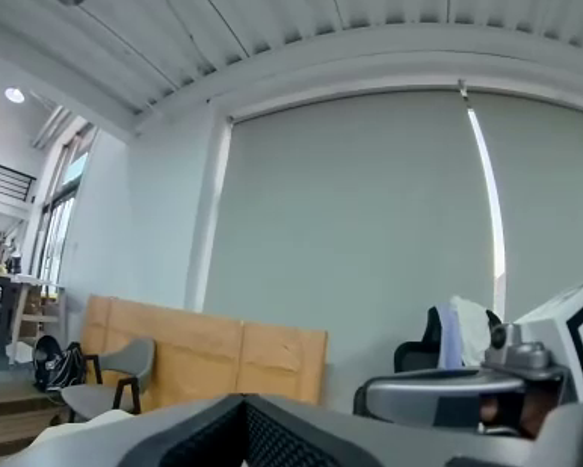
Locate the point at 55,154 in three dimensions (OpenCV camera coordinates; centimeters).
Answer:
(-601.3, -249.4, 405.8)

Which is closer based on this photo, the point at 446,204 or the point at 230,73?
the point at 446,204

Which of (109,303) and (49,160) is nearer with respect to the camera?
(109,303)

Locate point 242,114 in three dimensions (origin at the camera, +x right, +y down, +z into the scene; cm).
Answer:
(-36.5, -99.4, 179.6)

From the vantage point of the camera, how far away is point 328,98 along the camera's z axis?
164.0cm

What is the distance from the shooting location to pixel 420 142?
4.426 feet

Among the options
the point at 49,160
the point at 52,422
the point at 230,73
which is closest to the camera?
the point at 52,422

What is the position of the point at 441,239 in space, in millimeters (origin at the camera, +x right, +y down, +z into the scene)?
(786, 7, 1143)

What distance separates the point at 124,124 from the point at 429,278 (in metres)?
2.836

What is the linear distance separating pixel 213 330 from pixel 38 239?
5.933 meters

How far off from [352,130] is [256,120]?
0.765m

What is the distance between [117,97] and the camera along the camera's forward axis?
1.749m

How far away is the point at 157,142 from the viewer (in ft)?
6.119

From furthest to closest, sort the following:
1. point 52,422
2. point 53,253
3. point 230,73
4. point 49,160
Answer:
1. point 49,160
2. point 53,253
3. point 230,73
4. point 52,422

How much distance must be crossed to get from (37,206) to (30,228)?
2.005ft

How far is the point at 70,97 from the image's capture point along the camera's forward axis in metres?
1.325

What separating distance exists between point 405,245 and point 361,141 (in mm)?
705

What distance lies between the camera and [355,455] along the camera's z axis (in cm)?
5.0

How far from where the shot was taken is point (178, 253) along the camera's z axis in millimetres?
1361

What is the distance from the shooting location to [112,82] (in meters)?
1.576

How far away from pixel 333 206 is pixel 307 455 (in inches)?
53.24

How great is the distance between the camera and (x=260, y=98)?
172.6cm

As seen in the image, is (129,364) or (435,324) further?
(129,364)
